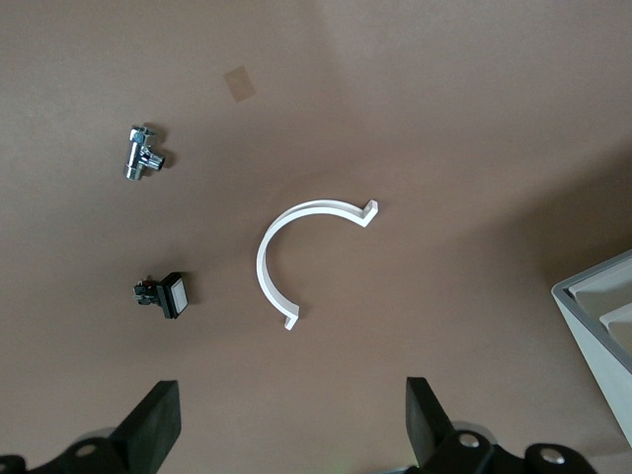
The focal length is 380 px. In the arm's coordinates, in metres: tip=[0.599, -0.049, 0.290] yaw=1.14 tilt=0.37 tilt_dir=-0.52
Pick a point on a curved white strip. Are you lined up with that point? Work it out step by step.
Curved white strip: pixel (326, 206)
Where the gripper would land: (317, 181)
Gap right in the picture ~ 0.010 m
Gap up in the picture ~ -0.026 m
Picture right, in the arm's axes = (cos(yaw), sin(yaw)) = (cos(1.14), sin(1.14)) = (0.418, 0.909)
Picture up, in the arm's axes = (-sin(yaw), cos(yaw)) = (-0.909, 0.418)
Move = gap right * picture right + gap up * picture up = 0.010 * (0.418, 0.909) + (-0.026) * (-0.909, 0.418) = (0.028, -0.002) m
Target = tip + move = (0.599, -0.049) + (0.028, -0.002) = (0.627, -0.051) m
Distance to move = sqrt(0.028**2 + (-0.002)**2) = 0.028 m
Lined up (within 0.02 m)? 0.028 >= 0.02, so no
